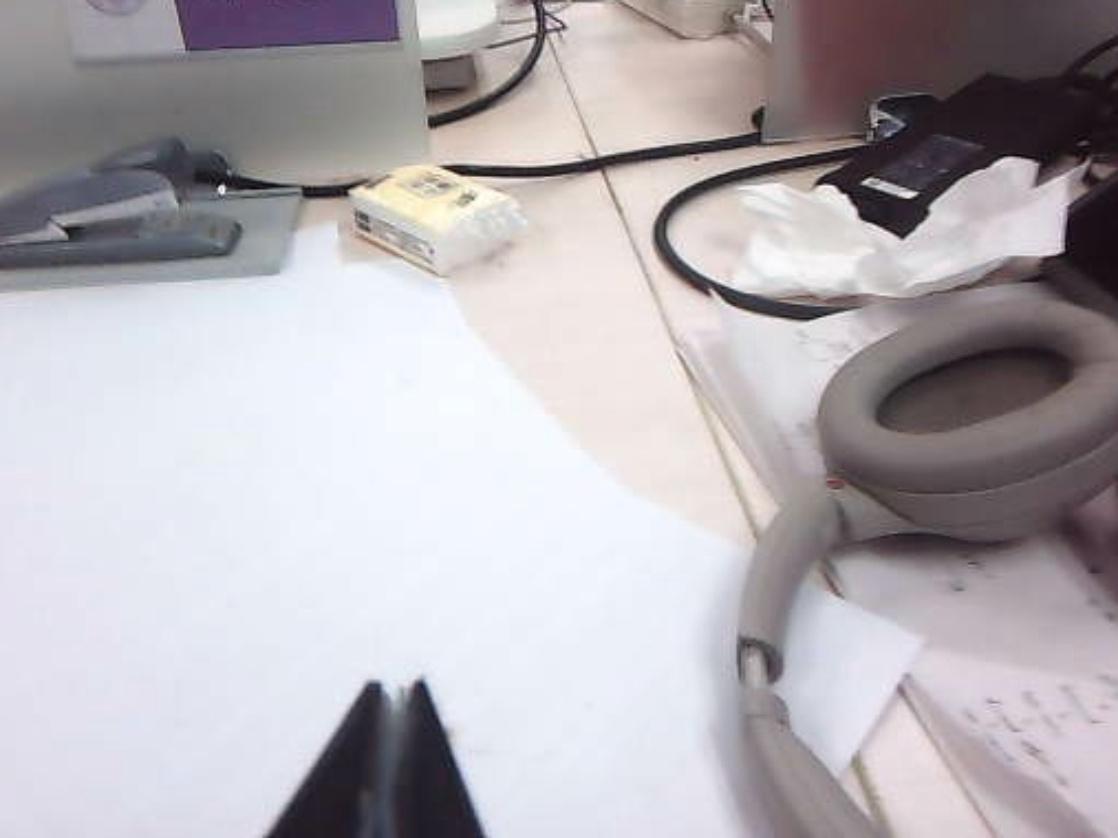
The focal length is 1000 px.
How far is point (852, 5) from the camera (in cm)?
58.0
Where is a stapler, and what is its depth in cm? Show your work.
Position in the image: (113, 210)
Edges: (97, 162), (106, 263)
Apparent size = sqrt((106 - 97)**2 + (263 - 162)**2) = 101 px
True size ~ 5.2 cm
Depth = focal length * true size / apparent size = 1000 * 5.2 / 101 = 51.5 cm
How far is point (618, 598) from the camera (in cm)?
32.1
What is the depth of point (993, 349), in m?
0.341
